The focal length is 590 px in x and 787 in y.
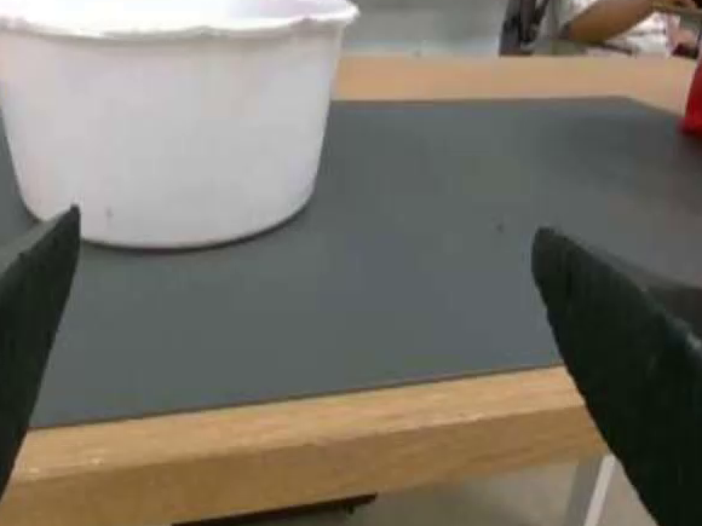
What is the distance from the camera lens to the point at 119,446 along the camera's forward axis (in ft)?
0.65

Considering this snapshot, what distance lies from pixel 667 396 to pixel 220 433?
15.2 centimetres

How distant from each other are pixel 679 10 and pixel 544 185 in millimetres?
1646

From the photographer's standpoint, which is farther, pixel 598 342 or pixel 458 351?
pixel 458 351

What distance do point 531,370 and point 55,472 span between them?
0.652ft

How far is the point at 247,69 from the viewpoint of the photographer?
0.951 feet

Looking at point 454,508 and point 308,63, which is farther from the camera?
point 454,508

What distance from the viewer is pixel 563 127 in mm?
613

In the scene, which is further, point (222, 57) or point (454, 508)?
point (454, 508)

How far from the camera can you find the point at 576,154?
54.7 centimetres

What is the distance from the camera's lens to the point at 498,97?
70.4cm

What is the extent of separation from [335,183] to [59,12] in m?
0.23

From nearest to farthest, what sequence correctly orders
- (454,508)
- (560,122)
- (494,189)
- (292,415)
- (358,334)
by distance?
1. (292,415)
2. (358,334)
3. (494,189)
4. (560,122)
5. (454,508)

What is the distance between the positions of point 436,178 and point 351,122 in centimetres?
13.5

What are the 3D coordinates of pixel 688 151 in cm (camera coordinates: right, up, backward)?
(30.3, 7.7, -58.4)

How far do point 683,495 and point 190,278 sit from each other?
0.793ft

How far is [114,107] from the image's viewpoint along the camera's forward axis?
27.1 centimetres

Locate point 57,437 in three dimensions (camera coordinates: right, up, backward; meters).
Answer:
(-0.105, -0.047, -0.197)

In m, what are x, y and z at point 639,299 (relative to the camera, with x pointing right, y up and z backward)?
(0.046, -0.004, -0.103)

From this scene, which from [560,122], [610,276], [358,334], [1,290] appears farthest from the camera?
[560,122]

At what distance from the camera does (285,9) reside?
16.88 inches

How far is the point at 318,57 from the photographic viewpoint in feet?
1.06

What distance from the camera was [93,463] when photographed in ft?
0.63
